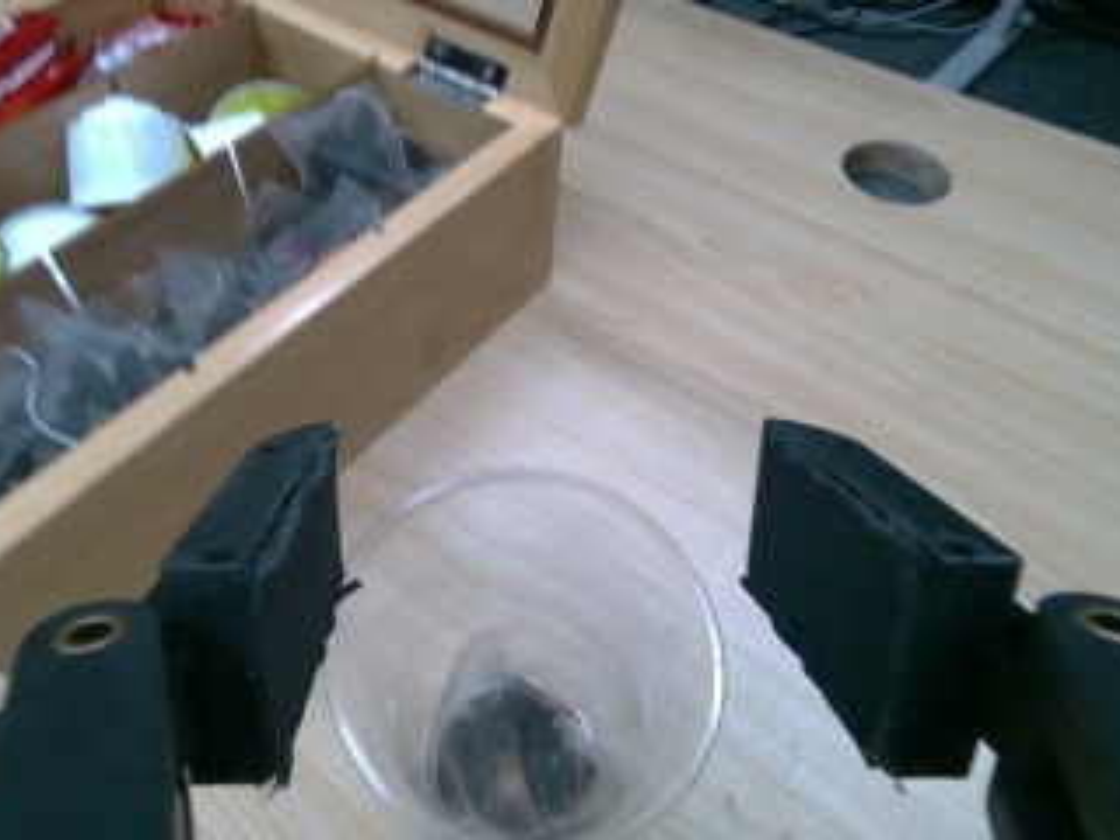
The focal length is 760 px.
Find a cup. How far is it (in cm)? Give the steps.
Pixel: (124, 134)
Opposite edges: (68, 152), (190, 152)
Apparent size = 190 - 68 = 122 px
Physical size ≈ 4.1 cm
Distance = focal length × physical size / apparent size = 760 × 4.1 / 122 = 25.5 cm
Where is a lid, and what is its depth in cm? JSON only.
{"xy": [540, 36], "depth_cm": 25.6}
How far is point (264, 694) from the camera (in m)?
0.07
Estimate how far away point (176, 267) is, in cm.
22.6
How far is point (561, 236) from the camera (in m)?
0.34
